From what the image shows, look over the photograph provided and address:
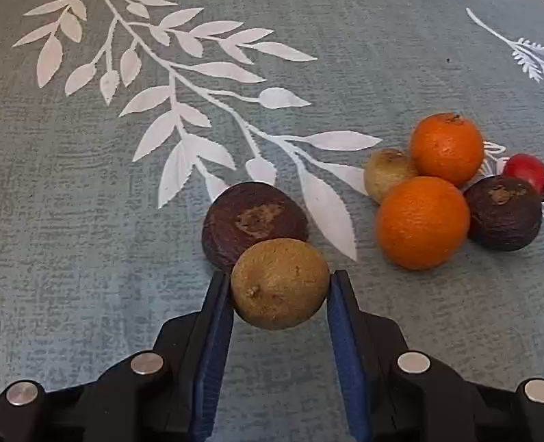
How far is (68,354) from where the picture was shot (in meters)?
0.136

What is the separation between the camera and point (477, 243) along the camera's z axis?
182 millimetres

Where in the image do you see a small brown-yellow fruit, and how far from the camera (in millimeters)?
[279, 284], 112 millimeters

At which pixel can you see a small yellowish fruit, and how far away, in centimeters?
(389, 172), 18.1 centimeters

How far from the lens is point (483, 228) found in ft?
0.569

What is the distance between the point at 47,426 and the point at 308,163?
0.167 meters

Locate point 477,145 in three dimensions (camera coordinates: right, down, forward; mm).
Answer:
(101, -35, 186)

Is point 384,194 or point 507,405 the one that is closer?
point 507,405

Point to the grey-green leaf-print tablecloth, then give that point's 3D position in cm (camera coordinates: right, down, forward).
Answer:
[79, 169], at (-9.4, -2.3, 18.9)

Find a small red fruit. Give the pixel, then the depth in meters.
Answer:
(529, 171), 0.188 meters

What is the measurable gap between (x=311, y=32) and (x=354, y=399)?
0.263 m

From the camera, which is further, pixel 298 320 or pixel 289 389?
pixel 289 389

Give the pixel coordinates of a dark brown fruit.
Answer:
(254, 224)

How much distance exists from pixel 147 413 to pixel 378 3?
13.65 inches

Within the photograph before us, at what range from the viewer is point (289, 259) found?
11.8cm

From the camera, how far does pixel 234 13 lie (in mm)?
286

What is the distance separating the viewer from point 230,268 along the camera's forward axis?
6.11 inches

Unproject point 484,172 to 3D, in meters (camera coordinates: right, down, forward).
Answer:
(0.118, -0.025, 0.213)

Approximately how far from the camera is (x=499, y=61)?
0.934 ft

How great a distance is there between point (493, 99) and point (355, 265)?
17.5 centimetres

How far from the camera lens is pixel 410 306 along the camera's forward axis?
0.162 metres

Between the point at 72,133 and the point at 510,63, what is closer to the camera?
the point at 72,133
